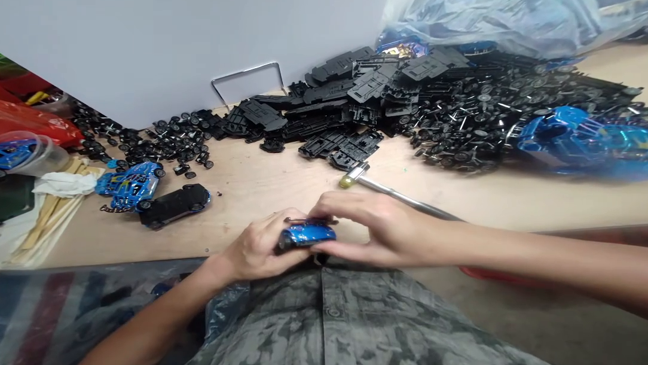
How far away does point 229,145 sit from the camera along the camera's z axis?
15.14 inches

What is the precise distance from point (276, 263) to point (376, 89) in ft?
1.382

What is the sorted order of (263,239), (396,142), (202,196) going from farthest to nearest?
(396,142) → (202,196) → (263,239)

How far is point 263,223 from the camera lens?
19.8 centimetres

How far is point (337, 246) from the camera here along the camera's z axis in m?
0.175

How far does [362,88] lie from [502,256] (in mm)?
376

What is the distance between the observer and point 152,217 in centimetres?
26.5

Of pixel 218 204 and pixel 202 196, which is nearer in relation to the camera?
pixel 202 196

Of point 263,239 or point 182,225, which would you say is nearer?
point 263,239

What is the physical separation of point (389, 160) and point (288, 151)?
0.192 m

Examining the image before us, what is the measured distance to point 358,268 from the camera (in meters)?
0.332

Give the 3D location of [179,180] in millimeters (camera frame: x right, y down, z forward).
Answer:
(-298, -6, 338)

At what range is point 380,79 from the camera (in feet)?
1.290

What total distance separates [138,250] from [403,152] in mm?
541

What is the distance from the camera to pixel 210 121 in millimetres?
405

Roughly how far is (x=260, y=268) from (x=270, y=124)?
1.116 feet

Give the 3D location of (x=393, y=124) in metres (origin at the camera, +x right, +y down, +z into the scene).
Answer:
(0.126, -0.142, 0.393)

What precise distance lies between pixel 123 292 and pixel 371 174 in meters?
1.505

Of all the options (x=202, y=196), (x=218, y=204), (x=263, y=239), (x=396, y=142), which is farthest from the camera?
(x=396, y=142)

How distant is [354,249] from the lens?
0.168 m

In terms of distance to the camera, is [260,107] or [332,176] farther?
[260,107]

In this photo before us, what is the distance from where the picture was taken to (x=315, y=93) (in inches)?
16.26

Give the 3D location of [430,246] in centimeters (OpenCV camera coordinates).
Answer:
(8.0, 6.6, 15.5)
